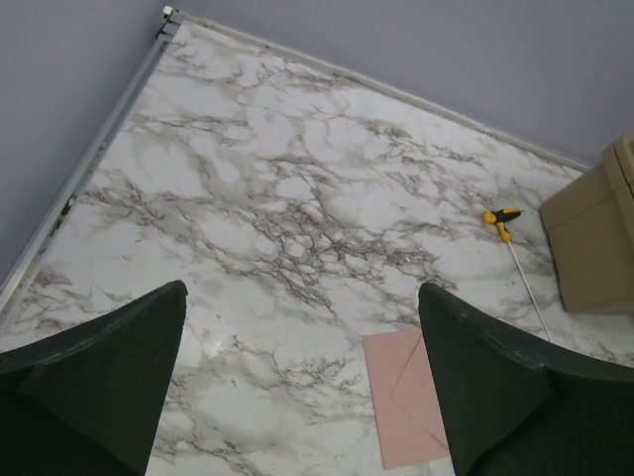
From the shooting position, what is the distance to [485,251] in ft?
2.081

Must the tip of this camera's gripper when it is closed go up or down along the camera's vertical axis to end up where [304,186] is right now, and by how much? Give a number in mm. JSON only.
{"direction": "up", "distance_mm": 104}

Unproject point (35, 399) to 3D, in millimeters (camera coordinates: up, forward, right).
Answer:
(-28, 70, -52)

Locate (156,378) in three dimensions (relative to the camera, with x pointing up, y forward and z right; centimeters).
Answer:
(-4.2, 12.0, -5.1)

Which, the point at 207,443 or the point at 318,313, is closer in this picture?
the point at 207,443

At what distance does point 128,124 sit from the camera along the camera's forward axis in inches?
22.15

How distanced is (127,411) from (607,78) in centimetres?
79.0

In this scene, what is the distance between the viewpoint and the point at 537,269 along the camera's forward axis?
0.648m

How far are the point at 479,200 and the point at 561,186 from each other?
196 mm

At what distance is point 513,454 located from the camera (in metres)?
0.079

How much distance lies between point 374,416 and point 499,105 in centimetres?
58.0

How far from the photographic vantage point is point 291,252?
0.550 metres

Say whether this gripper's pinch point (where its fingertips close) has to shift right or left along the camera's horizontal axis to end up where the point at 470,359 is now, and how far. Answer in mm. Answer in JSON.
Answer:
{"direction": "right", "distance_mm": 46}

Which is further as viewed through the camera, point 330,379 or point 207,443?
point 330,379

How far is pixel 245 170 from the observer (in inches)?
22.88

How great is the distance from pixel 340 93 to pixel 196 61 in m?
0.246

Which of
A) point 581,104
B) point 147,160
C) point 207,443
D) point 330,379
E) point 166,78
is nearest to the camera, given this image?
point 207,443

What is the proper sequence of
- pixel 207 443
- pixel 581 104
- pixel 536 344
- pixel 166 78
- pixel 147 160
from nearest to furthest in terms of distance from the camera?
pixel 536 344, pixel 207 443, pixel 147 160, pixel 166 78, pixel 581 104

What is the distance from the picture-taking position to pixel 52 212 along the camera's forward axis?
49.5 cm

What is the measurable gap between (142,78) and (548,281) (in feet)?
2.407

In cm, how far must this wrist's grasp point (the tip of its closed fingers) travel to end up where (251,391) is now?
36.8

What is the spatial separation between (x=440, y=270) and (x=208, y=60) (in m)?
0.508

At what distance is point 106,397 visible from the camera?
9.3 centimetres

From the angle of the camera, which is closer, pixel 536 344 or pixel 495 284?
pixel 536 344

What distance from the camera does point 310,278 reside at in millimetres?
543

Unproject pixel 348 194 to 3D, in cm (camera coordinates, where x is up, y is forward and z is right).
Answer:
(7.5, 61.0, 4.4)

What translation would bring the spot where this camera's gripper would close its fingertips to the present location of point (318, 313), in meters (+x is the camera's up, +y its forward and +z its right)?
(-0.077, 0.378, 0.004)
